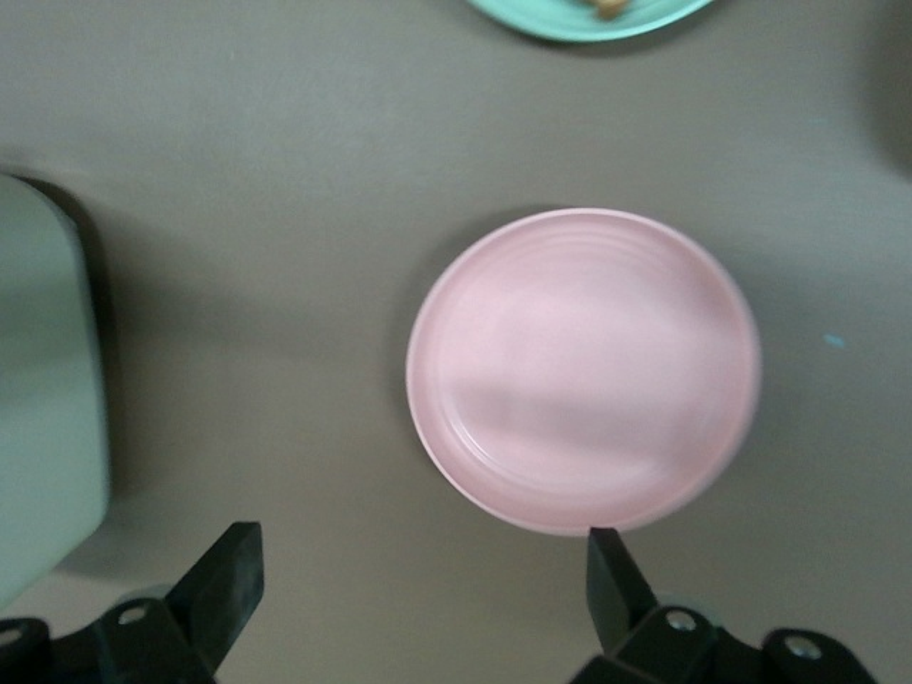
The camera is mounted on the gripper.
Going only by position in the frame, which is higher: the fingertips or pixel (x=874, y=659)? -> The fingertips.
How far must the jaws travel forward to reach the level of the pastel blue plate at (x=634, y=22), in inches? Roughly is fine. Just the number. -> 5
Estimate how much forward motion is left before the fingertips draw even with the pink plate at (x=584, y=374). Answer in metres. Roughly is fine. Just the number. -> 0.18
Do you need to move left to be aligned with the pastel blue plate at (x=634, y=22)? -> No.
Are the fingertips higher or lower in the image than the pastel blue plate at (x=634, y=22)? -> Lower.
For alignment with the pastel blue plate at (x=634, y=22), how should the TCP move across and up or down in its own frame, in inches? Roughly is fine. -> 4 to the right / 8 up
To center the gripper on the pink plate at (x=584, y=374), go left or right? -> right
